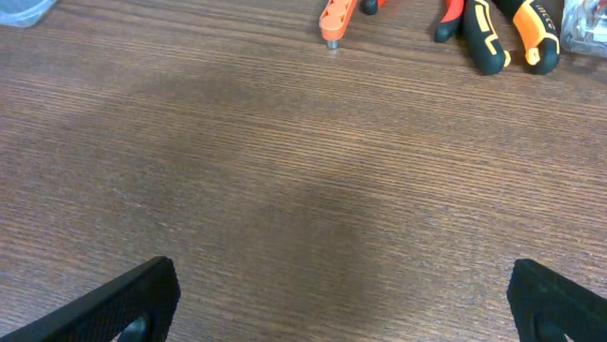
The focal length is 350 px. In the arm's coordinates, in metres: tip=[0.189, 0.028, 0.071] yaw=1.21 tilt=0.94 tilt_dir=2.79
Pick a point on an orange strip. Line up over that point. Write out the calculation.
Orange strip: pixel (336, 15)
Where the gripper would land: (341, 305)
Offset right in the image ≈ -0.005 m
Offset up in the image ≈ 0.177 m
Image right, in the arm's axes = (cos(yaw), sin(yaw)) = (cos(1.21), sin(1.21)) = (0.353, 0.936)
Image up, in the arm's axes = (-sin(yaw), cos(yaw)) = (-0.936, 0.353)
Move = offset right × image right + offset up × image up = -0.005 × (0.353, 0.936) + 0.177 × (-0.936, 0.353) = (-0.167, 0.058) m
New position = tip + move = (0.189, 0.028) + (-0.167, 0.058) = (0.022, 0.086) m
Length of the move = √((-0.167)² + 0.058²) = 0.177 m
Lined up before moving (within 0.02 m)? 0.177 ≥ 0.02, so no
